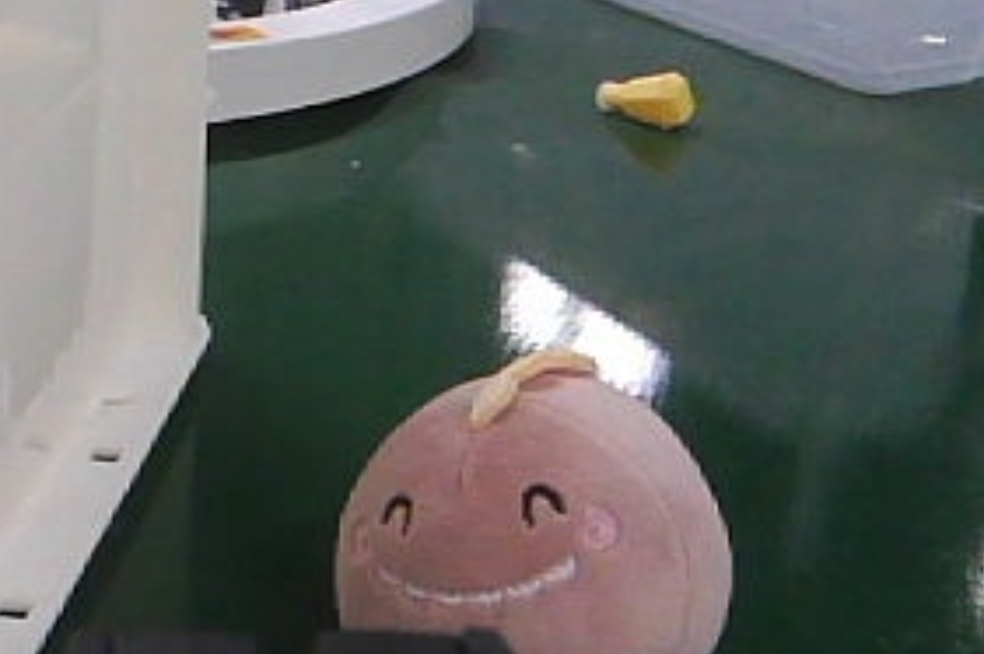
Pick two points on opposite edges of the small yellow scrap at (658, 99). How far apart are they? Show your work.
Actual span ≈ 4.6 cm
Edge pixels: (597, 99), (695, 99)
Apparent span = 695 - 597 = 98 px
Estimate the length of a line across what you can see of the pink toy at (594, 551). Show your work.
Actual span ≈ 7.7 cm
Edge pixels: (377, 451), (724, 611)
Apparent span = √((724 - 377)² + (611 - 451)²) = 382 px
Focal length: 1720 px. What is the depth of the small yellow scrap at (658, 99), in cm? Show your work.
Distance from the camera = focal length × actual span / apparent span = 1720 × 4.6 / 98 = 80.7 cm
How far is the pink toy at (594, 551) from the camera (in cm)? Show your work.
Distance from the camera = focal length × actual span / apparent span = 1720 × 7.7 / 382 = 34.7 cm
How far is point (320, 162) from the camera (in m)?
0.73
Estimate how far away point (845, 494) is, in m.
0.49
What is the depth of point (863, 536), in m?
0.47
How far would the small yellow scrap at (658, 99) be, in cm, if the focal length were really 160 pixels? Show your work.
Distance from the camera = focal length × actual span / apparent span = 160 × 4.6 / 98 = 7.5 cm
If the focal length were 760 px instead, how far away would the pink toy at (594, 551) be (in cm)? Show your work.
Distance from the camera = focal length × actual span / apparent span = 760 × 7.7 / 382 = 15.3 cm
